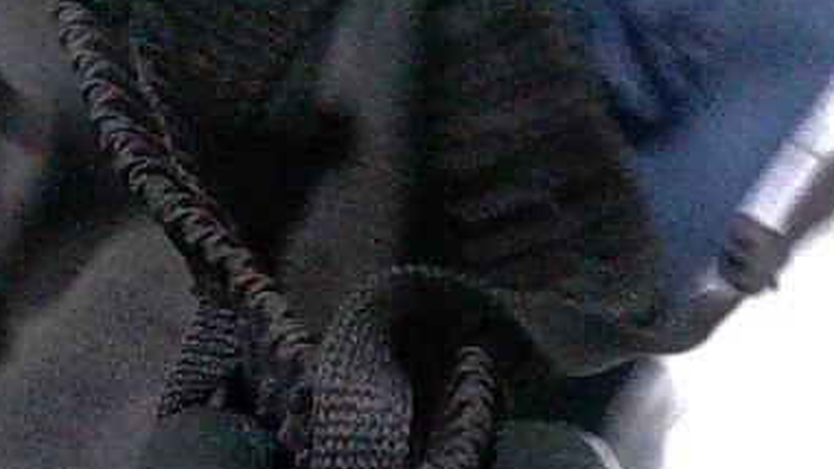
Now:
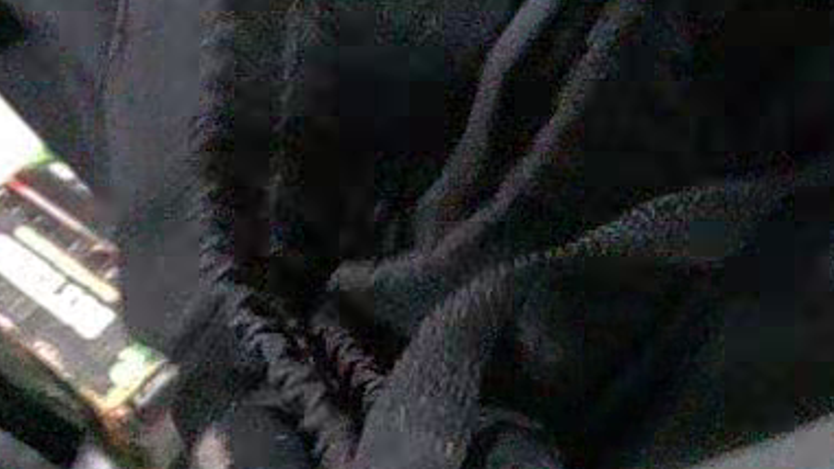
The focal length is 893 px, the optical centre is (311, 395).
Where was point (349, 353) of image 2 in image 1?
on the gripper
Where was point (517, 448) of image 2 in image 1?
on the gripper
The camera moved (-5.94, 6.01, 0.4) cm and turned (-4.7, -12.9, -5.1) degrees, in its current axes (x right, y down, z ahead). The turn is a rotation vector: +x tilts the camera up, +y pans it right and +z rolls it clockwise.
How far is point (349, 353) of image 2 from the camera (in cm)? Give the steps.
Same point in image 1: it moves with the camera, so can't triangulate
Depth ≈ 9.4 cm
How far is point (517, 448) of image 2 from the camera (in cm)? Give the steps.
Same point in image 1: it moves with the camera, so can't triangulate
Depth ≈ 7.7 cm
